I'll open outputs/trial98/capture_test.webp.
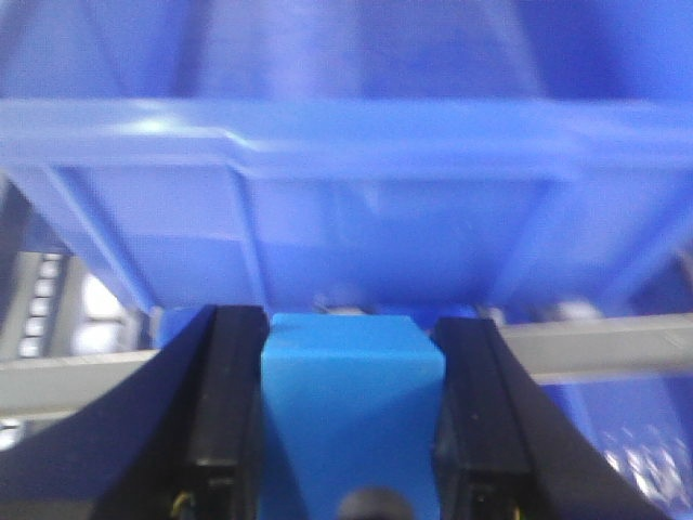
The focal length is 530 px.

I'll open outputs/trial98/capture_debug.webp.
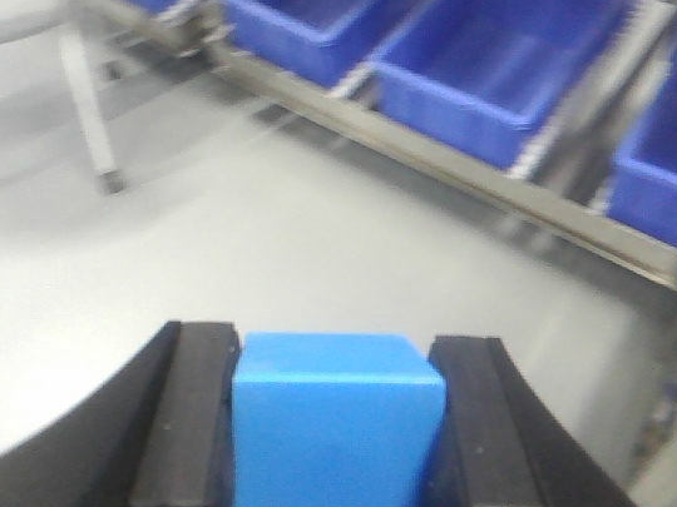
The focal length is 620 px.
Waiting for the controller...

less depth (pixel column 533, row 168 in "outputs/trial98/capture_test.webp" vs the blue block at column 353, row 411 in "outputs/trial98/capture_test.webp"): the blue block at column 353, row 411 in "outputs/trial98/capture_test.webp"
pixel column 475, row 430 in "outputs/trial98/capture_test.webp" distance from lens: 8.0 cm
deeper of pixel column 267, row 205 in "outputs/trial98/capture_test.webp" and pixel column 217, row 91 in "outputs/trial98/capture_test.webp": pixel column 217, row 91 in "outputs/trial98/capture_test.webp"
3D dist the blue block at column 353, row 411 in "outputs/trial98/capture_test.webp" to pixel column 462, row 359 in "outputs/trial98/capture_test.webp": 2.2 cm
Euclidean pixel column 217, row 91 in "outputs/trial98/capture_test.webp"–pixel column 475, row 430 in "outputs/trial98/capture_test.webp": 41.0 cm
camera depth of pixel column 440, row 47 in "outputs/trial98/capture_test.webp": 48.3 cm
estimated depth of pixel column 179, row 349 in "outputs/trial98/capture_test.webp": 9.5 cm
